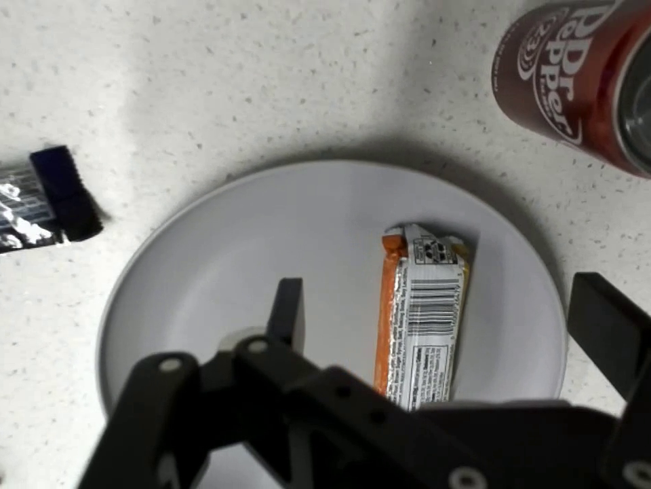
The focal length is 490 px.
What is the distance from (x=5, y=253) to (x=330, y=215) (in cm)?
16.9

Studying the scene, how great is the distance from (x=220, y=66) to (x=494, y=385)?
239 millimetres

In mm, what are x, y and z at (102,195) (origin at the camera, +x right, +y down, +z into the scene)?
(-111, -24, 252)

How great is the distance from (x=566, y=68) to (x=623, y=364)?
9.7 centimetres

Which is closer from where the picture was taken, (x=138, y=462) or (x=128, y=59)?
(x=138, y=462)

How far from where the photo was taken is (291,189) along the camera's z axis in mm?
243

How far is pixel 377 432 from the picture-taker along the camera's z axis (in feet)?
0.26

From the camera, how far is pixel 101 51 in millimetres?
226

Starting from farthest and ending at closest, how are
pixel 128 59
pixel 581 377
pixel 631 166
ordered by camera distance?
pixel 581 377
pixel 128 59
pixel 631 166

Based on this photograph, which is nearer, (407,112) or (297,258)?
(407,112)

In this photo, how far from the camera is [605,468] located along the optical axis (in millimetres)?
69

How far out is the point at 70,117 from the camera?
0.776 feet

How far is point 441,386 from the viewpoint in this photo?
0.889ft

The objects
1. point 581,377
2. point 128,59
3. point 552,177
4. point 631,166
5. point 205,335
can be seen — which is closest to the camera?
point 631,166

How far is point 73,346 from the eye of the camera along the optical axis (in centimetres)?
28.6

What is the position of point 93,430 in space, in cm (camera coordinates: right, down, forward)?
(-14.1, 11.4, 31.0)

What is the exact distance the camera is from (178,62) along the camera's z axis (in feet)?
0.75

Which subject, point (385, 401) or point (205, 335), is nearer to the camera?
point (385, 401)

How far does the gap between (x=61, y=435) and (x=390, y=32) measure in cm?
29.9

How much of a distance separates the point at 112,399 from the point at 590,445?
266 mm

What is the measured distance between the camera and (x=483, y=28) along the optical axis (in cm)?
22.7

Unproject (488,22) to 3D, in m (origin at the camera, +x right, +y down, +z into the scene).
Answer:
(0.076, -0.103, 0.226)
